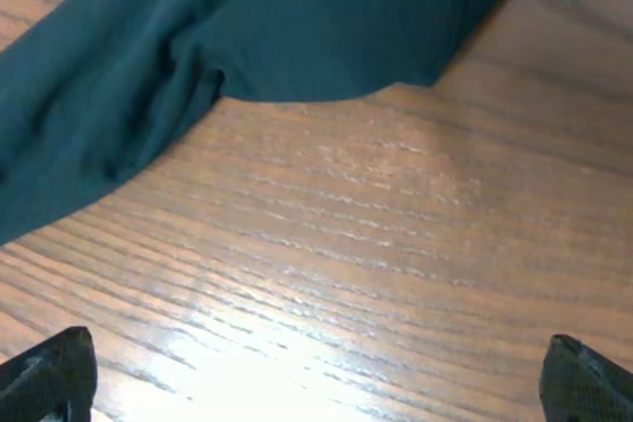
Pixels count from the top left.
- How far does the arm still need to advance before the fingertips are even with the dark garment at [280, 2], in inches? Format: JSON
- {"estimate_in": 6.2}
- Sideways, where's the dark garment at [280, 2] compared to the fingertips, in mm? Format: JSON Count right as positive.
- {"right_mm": -17}
